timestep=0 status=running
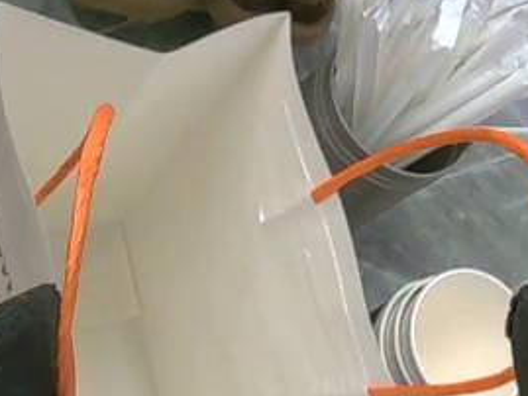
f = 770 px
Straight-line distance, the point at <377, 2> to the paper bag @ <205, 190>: 13.3cm.
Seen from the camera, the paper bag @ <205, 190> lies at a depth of 37.5cm.
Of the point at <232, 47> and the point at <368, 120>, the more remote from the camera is the point at <368, 120>.
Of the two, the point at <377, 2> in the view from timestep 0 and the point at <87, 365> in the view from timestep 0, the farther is the point at <87, 365> in the view from timestep 0.
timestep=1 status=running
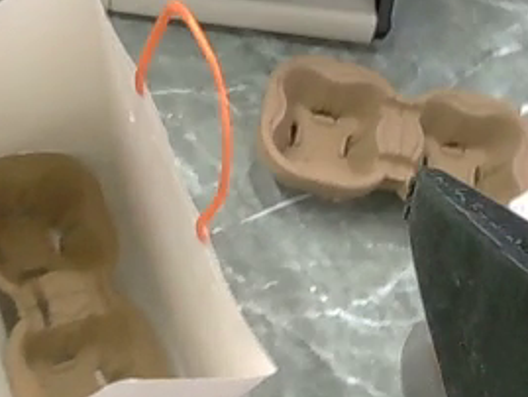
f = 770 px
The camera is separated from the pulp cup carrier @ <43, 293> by 53.1cm.
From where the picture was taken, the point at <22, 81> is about 42.3cm away.
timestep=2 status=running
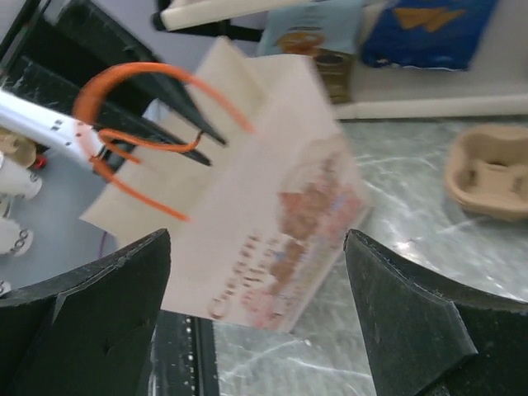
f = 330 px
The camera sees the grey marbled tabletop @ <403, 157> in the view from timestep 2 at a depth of 46.9cm.
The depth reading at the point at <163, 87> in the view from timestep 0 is 29.9cm.
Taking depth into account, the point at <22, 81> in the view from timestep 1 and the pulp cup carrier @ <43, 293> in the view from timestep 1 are 16.9cm apart.
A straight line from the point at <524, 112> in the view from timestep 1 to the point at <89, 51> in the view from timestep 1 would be 43.3cm long.
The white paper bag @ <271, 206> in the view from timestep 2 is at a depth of 27.7cm.
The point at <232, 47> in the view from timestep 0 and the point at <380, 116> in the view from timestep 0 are 19.3cm apart.
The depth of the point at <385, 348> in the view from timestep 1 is 60.0cm.
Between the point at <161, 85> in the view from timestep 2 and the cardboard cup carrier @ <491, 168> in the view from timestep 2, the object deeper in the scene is the cardboard cup carrier @ <491, 168> in the view from timestep 2.
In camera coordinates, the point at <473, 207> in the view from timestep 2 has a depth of 36.2cm.
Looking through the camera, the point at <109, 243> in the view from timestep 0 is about 52.1cm away.
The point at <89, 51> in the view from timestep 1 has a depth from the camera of 40.8cm.
